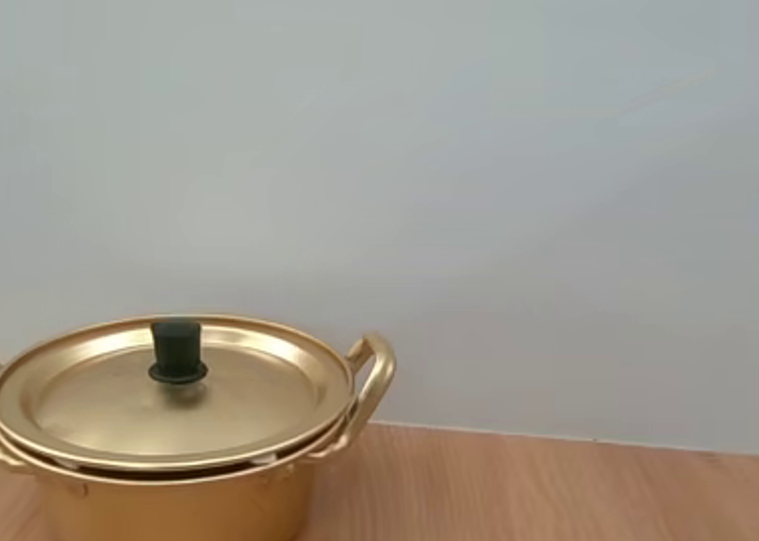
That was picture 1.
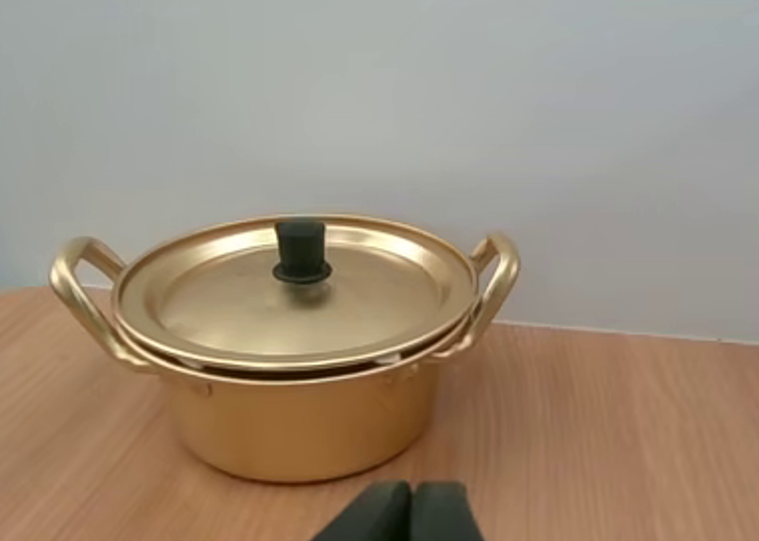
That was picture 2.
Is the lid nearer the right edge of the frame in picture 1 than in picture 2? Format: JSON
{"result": "no"}
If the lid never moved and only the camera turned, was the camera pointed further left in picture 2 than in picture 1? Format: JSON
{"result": "yes"}
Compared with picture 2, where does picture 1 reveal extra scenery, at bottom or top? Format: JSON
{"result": "top"}
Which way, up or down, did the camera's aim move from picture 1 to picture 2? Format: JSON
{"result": "down"}
